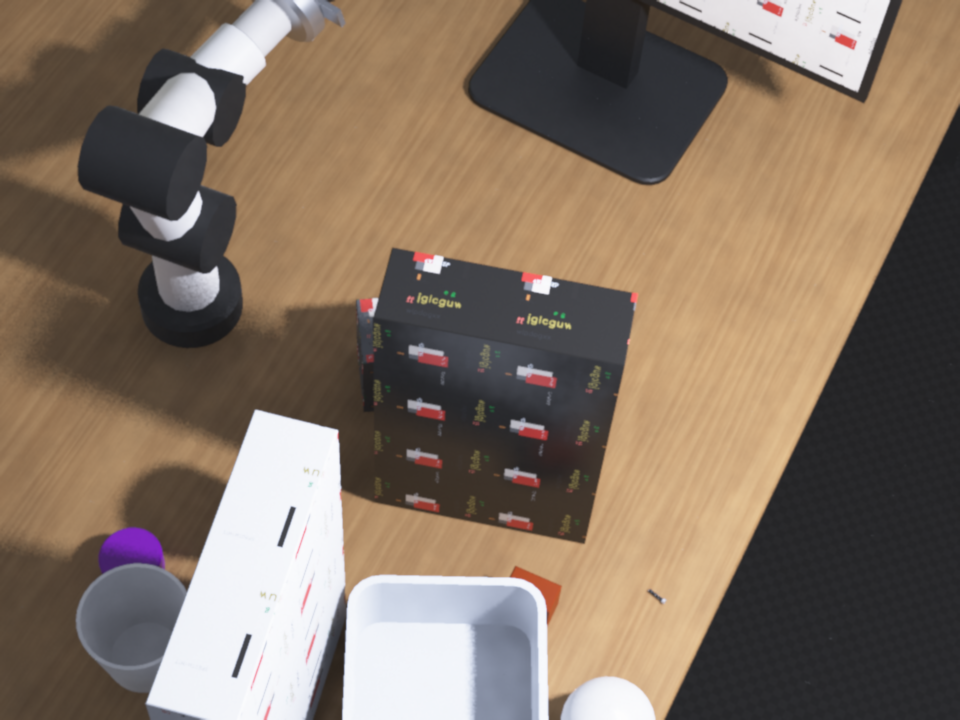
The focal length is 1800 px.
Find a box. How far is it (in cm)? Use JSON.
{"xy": [495, 392], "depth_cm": 133.4}
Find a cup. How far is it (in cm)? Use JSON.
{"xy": [130, 621], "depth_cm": 145.5}
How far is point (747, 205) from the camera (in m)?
1.711
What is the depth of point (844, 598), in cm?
250.9
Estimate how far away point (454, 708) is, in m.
1.438
